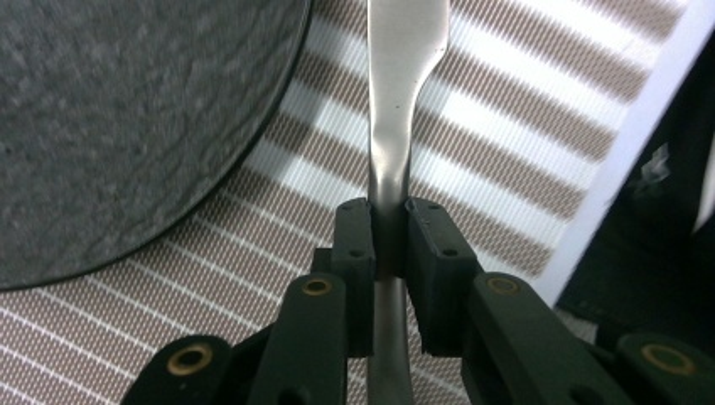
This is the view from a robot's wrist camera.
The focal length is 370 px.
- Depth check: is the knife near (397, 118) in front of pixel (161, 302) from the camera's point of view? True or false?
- True.
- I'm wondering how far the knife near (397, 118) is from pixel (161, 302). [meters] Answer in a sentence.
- The knife near (397, 118) lies at a distance from pixel (161, 302) of about 0.114 meters.
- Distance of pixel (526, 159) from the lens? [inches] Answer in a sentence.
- Looking through the camera, pixel (526, 159) is about 5.2 inches away.
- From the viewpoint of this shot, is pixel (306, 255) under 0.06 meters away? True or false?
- False.
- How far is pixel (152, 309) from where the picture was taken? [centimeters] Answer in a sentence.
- Seen from the camera, pixel (152, 309) lies at a depth of 14.1 centimeters.
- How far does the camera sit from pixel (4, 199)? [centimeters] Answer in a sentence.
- In this image, the depth of pixel (4, 199) is roughly 12.7 centimeters.
